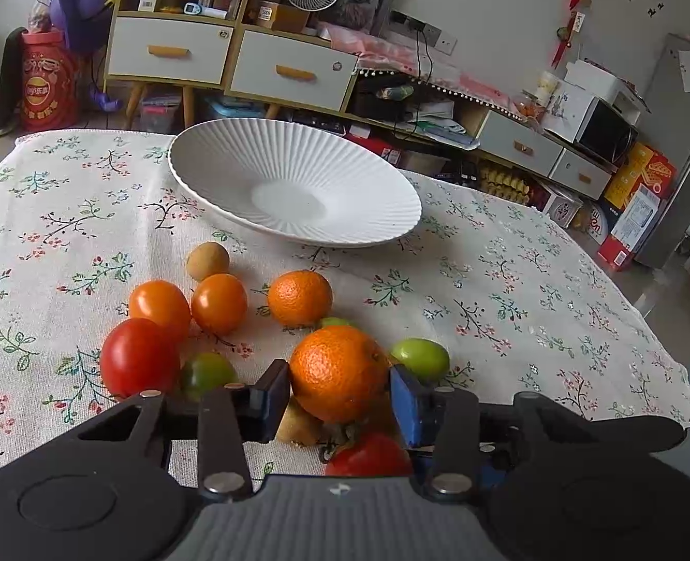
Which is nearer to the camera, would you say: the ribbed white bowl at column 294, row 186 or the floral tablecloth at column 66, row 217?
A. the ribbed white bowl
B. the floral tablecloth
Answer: B
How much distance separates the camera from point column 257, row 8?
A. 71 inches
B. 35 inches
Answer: B
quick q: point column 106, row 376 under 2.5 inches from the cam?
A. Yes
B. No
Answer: B
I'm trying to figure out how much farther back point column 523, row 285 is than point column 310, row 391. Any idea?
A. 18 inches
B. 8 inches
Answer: B
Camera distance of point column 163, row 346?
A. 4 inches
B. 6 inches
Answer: B
